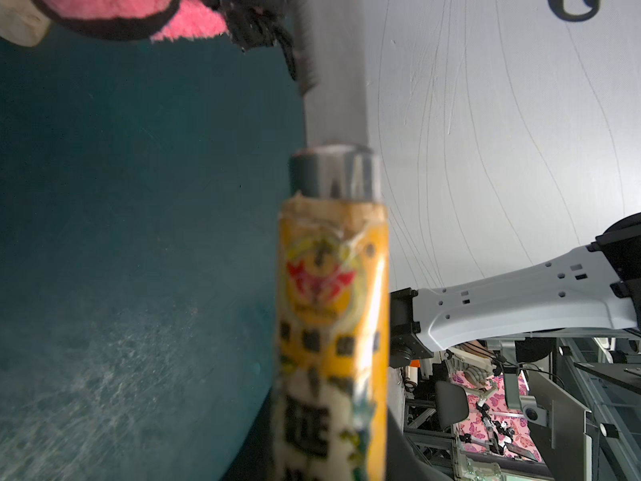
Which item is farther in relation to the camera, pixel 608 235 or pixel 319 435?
pixel 608 235

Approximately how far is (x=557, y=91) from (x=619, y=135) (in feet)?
0.405

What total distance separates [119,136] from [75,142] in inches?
1.04

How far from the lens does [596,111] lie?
0.437 meters

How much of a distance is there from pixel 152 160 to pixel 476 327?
14.50 inches

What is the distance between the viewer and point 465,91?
1.581 feet

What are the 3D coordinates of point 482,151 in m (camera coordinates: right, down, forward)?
(0.315, -0.162, 0.514)

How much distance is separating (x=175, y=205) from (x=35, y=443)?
0.141 metres

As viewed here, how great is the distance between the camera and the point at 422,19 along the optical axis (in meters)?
0.456

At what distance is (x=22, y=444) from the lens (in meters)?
0.125

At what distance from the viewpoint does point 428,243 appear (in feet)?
2.058

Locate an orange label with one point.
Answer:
(333,311)

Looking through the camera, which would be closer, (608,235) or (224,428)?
(224,428)

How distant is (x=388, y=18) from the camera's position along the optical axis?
470 millimetres

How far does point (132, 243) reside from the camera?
0.178 meters

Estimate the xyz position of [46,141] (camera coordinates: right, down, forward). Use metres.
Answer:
(-0.145, -0.049, 0.143)

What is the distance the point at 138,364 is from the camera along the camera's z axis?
17.3cm

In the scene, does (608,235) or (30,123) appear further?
(608,235)
